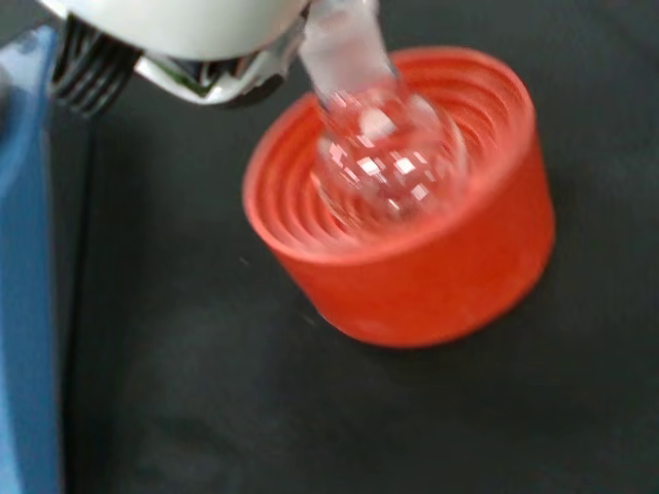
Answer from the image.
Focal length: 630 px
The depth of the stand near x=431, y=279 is 18 centimetres.
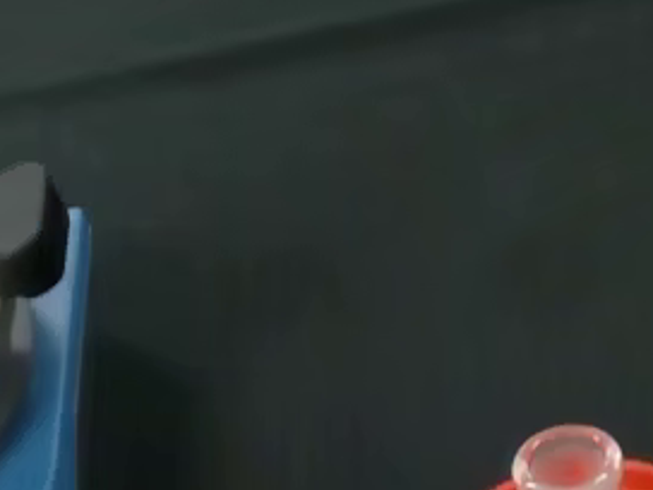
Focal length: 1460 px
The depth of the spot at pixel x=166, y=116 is 64 centimetres.
